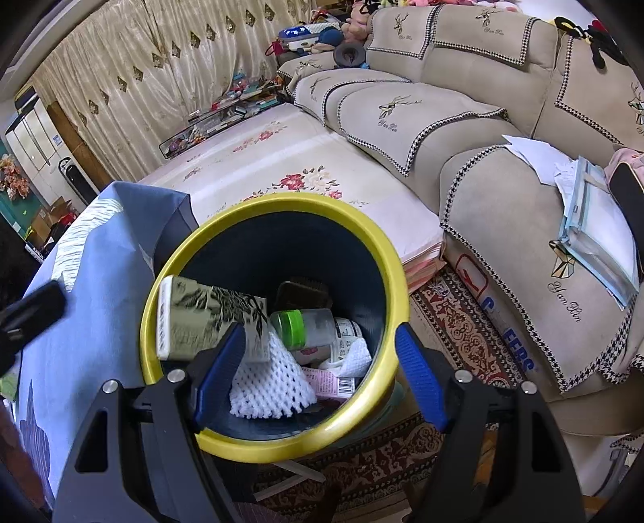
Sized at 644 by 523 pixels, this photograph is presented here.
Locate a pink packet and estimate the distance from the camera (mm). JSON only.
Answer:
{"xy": [328, 382], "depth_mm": 282}

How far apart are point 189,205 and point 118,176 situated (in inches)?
102.07

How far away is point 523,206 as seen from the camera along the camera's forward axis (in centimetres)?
40.3

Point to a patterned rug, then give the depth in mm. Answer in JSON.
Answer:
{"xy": [463, 330], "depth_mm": 715}

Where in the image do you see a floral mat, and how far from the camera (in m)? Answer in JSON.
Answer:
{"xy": [302, 161], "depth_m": 1.161}

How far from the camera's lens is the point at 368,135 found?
87.2cm

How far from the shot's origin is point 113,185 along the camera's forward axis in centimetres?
26.9

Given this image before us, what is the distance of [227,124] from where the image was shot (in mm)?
1857

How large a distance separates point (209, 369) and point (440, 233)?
782 millimetres

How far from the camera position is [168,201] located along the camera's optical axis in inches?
14.37

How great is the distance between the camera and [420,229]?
0.745 m

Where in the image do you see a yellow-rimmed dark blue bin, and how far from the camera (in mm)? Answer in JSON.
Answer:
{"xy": [282, 203], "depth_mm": 234}

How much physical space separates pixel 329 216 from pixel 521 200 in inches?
19.63

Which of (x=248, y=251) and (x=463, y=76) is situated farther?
(x=463, y=76)

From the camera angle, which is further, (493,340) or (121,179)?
(121,179)

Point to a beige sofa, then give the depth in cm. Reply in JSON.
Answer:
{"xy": [483, 133], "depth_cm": 58.1}

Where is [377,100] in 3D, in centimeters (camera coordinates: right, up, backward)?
(23.4, 66.1, -82.2)

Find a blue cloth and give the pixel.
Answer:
[101, 258]

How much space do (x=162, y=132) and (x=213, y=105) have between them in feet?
2.087

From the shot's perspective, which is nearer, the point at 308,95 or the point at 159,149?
the point at 308,95

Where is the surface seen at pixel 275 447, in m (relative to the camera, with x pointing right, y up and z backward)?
(-0.025, -0.106, -0.112)

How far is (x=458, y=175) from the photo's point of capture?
545 millimetres

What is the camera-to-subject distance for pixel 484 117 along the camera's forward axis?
624 mm
